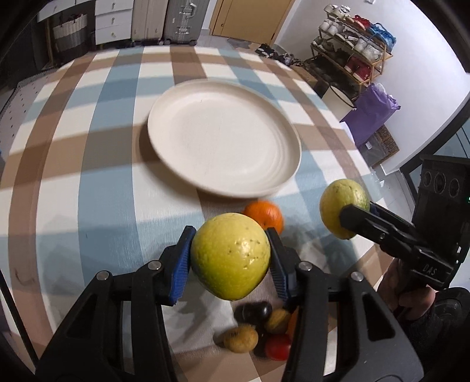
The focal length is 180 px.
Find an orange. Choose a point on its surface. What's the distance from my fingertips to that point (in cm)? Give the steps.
Where the fingertips would meet: at (229, 231), depth ≈ 13.1 cm
Orange: at (264, 216), depth ≈ 15.9 cm
Forward = object depth − fingertip depth = 15.9 − 13.1 = 2.8 cm
Right of the fingertips ≈ 3.1 cm
Down from the fingertips ≈ -0.6 cm
Total distance = √(forward² + right² + down²) = √(2.8² + 3.1² + (-0.6)²) = 4.2 cm
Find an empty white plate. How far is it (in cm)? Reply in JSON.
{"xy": [223, 138], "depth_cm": 23.1}
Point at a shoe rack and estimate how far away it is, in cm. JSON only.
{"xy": [349, 50], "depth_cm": 98.6}
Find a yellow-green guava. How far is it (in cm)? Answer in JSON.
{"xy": [230, 258], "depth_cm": 8.2}
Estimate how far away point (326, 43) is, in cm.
113.1
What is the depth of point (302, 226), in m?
0.21
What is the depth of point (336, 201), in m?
0.13
